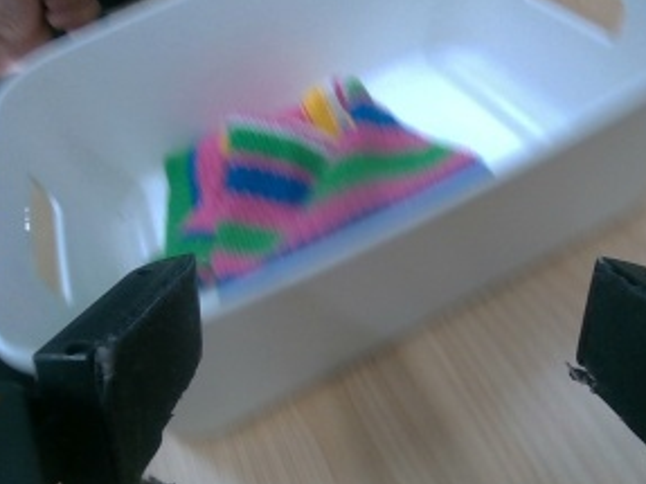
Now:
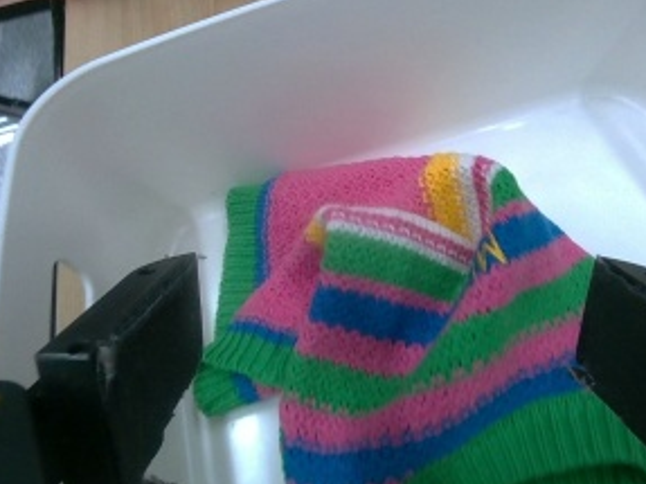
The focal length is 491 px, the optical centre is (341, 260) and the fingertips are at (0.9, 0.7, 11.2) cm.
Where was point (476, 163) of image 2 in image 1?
[334, 80]
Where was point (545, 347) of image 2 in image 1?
[402, 186]
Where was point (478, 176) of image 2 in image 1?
[338, 88]
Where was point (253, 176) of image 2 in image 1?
[181, 143]
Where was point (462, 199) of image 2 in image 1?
[329, 106]
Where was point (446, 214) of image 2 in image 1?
[319, 120]
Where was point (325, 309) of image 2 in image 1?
[234, 181]
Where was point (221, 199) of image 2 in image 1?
[161, 168]
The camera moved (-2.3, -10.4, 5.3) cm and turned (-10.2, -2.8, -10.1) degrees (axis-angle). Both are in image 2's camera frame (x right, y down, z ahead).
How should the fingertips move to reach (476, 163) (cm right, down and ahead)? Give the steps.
Match in image 1: (334, 80)
Lens distortion: small
Corrected for the turn = (334, 80) rotated by (10.2, 2.8, 10.1) degrees = (401, -23)
Parallax in y = -23 - 163 = -186 px
Pixels from centre = -23 - 260 = -283 px
Depth = (focal length × move down - pixels from centre × move ahead) / parallax = (491 × (-10.4) - (-283) × 5.3) / (-186) = (-5106.4 - (-1499.9)) / (-186) = -3606.5 / (-186) = 19.4 cm
Right of the camera = (x - centre x) × depth / focal length = (476 - 341) × 19.4 / 491 = 5.3 cm
Down from the camera = (y - centre y) × depth / focal length = (163 - 260) × 19.4 / 491 = -3.8 cm
Offset = (right, down, depth) - fingertips = (5.3, -3.8, 19.4) - (0.9, 0.7, 11.2) = (4.4, -4.5, 8.2) cm
If I closed now, would that point be between the fingertips? no
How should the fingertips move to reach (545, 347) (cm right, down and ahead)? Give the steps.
Match in image 1: (402, 186)
Lens distortion: small
Corrected for the turn = (402, 186) rotated by (10.2, 2.8, 10.1) degrees = (450, 107)
Parallax in y = 107 - 347 = -240 px
Pixels from centre = 107 - 260 = -153 px
Depth = (focal length × move down - pixels from centre × move ahead) / parallax = (491 × (-10.4) - (-153) × 5.3) / (-240) = (-5106.4 - (-810.9)) / (-240) = -4295.5 / (-240) = 17.9 cm
Right of the camera = (x - centre x) × depth / focal length = (545 - 341) × 17.9 / 491 = 7.4 cm
Down from the camera = (y - centre y) × depth / focal length = (347 - 260) × 17.9 / 491 = 3.2 cm
Offset = (right, down, depth) - fingertips = (7.4, 3.2, 17.9) - (0.9, 0.7, 11.2) = (6.5, 2.5, 6.7) cm
If I closed now, would that point be between the fingertips? no
